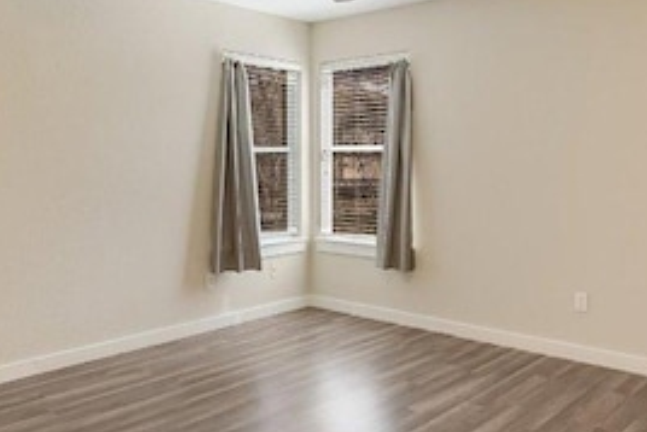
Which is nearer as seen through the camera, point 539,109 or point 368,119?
point 539,109

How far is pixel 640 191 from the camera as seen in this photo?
4084mm

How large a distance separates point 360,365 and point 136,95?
2406 mm

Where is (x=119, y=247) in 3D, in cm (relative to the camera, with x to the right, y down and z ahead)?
(-143, 20, 448)

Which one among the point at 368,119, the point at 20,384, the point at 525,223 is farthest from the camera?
the point at 368,119

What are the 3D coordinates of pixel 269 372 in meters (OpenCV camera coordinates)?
(-0.35, 0.97, 4.13)

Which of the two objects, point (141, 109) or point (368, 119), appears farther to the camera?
point (368, 119)

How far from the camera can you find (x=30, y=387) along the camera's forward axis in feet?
12.6

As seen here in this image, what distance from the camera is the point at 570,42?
14.1ft

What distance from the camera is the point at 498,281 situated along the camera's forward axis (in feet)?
15.7

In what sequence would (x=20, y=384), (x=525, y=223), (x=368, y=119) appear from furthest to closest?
(x=368, y=119), (x=525, y=223), (x=20, y=384)

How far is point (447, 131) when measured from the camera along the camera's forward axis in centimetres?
495

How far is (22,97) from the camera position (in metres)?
3.88

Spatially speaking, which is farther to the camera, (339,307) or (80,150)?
(339,307)

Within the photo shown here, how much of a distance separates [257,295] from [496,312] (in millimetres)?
1927

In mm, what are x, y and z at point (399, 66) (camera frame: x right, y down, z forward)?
(594, -1208, 5079)

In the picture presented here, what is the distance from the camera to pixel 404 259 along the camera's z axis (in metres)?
5.11

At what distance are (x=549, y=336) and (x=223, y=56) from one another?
10.3 ft

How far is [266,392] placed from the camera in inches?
150

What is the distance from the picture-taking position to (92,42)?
4175 millimetres

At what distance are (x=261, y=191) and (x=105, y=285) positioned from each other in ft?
5.39

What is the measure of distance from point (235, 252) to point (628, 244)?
2.73 m

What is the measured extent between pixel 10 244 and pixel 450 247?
10.1 ft
